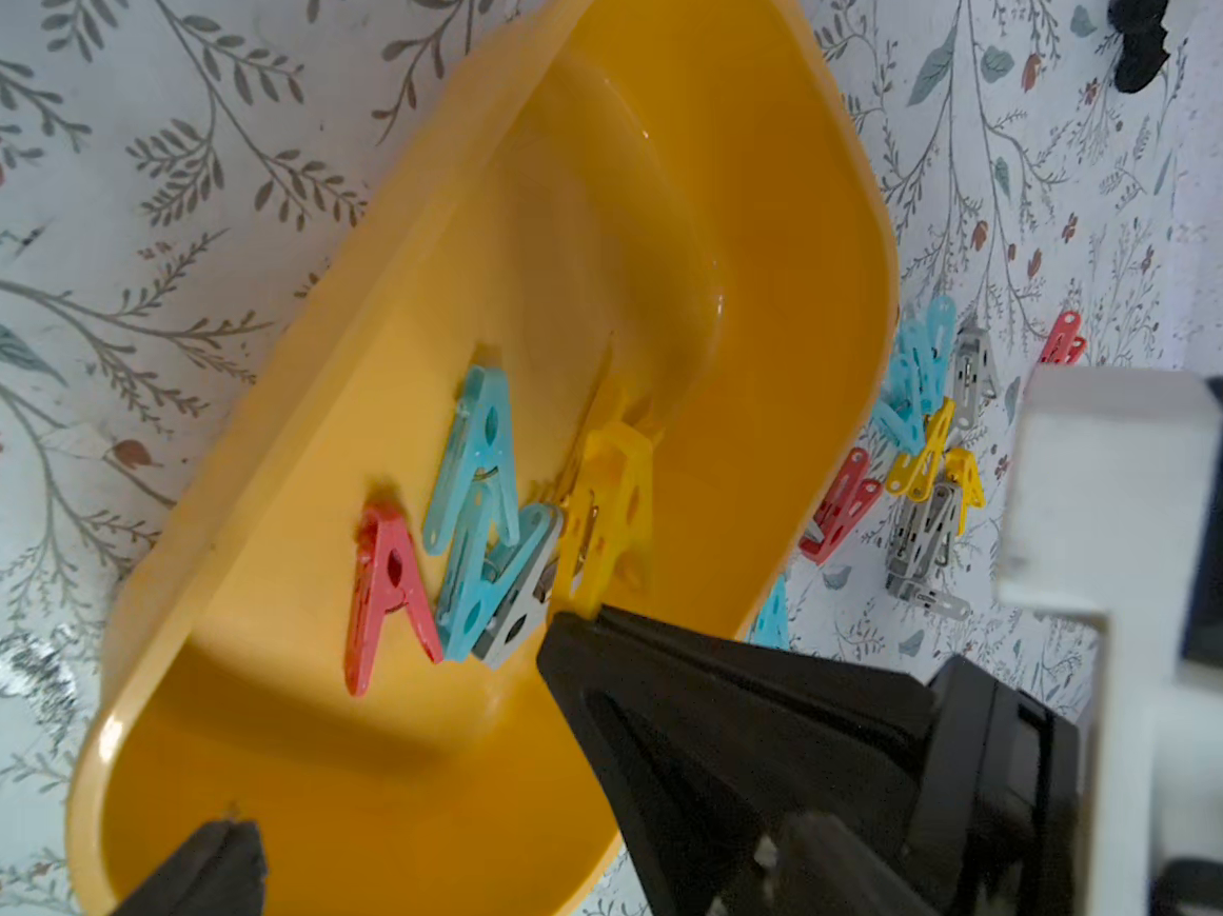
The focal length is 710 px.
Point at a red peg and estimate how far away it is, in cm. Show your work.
Location: (863, 496)
Opposite edges: (814, 563), (867, 468)
Apparent size = √((867 − 814)² + (563 − 468)²) = 109 px
True size ≈ 5.3 cm
Distance from the camera = focal length × true size / apparent size = 710 × 5.3 / 109 = 34.5 cm
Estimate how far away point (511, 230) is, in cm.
20.6
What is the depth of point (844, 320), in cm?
23.3
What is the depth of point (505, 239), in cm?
20.5
